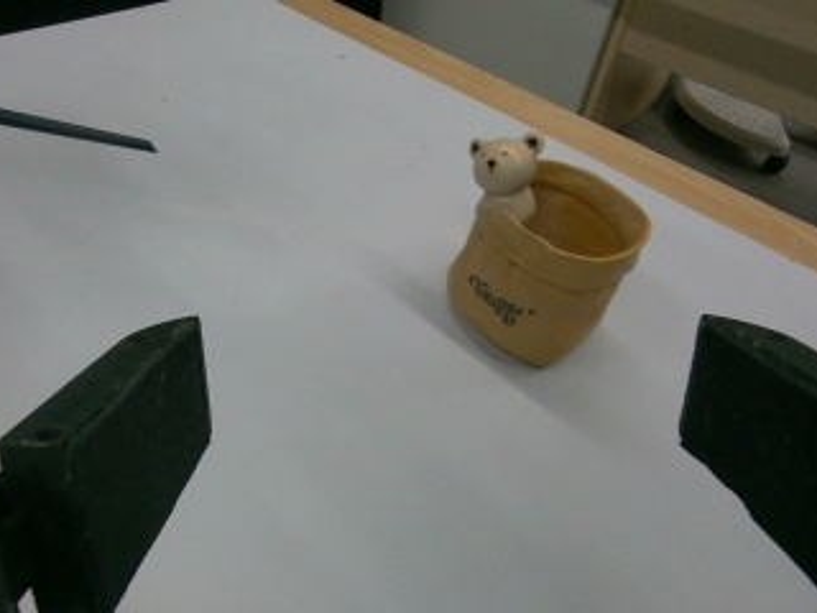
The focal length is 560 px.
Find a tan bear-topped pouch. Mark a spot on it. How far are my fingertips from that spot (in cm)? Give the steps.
Where the fingertips would meet: pixel (438, 338), depth ≈ 11.2 cm
Tan bear-topped pouch: pixel (537, 272), depth ≈ 24.6 cm
Ahead = object depth − fingertip depth = 24.6 − 11.2 = 13.4 cm
Right of the fingertips ≈ 5.4 cm
Down from the fingertips ≈ -2.1 cm
Distance = √(ahead² + right² + down²) = √(13.4² + 5.4² + (-2.1)²) = 14.6 cm
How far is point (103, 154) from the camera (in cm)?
38.0
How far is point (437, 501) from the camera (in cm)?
23.3
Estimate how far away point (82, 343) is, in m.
0.271
